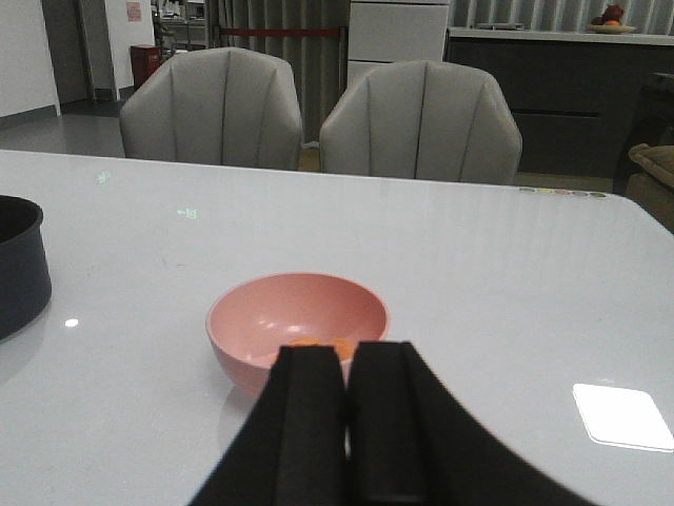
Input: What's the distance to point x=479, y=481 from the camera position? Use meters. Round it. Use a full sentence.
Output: Point x=479, y=481 has a depth from the camera of 0.07 m.
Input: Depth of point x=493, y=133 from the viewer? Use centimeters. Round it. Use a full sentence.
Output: In camera coordinates, point x=493, y=133 has a depth of 121 cm.
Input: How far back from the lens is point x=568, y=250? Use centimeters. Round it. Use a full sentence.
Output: The distance from the camera to point x=568, y=250 is 66 cm.
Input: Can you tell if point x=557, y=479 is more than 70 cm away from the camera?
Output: no
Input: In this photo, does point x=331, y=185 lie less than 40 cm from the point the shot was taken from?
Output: no
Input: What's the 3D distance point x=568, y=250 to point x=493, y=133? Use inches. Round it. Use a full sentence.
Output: The direct distance between point x=568, y=250 and point x=493, y=133 works out to 24 in.
